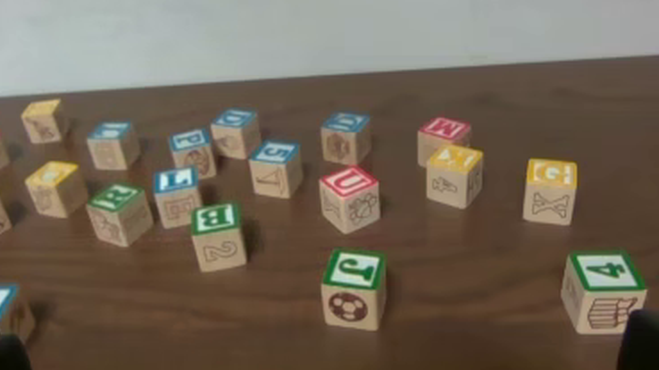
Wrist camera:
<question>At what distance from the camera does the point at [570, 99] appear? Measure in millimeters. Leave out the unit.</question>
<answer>532</answer>
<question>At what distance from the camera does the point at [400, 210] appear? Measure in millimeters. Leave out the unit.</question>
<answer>410</answer>
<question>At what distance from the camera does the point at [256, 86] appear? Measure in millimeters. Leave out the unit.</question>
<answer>610</answer>
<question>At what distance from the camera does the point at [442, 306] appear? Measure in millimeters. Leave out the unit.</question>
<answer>332</answer>
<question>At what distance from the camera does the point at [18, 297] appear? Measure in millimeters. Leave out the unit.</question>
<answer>328</answer>
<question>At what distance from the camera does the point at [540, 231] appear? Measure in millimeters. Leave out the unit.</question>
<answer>380</answer>
